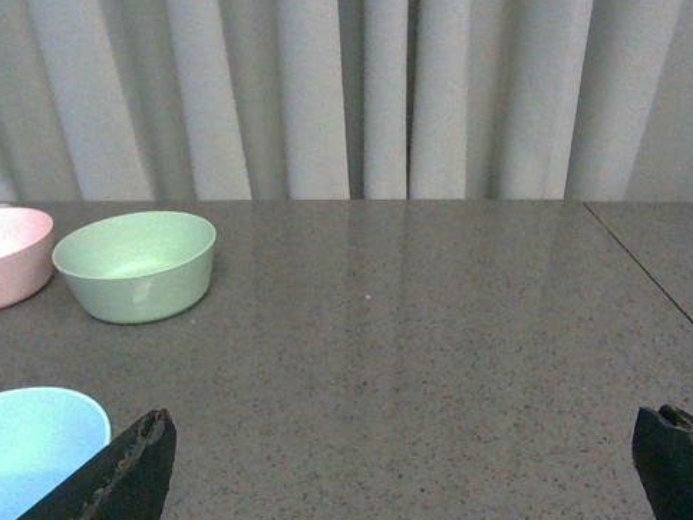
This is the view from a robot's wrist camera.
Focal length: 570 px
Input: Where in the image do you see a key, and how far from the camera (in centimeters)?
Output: I don't see any key in this image.
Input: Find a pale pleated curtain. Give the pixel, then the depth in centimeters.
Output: [342, 71], 60 cm
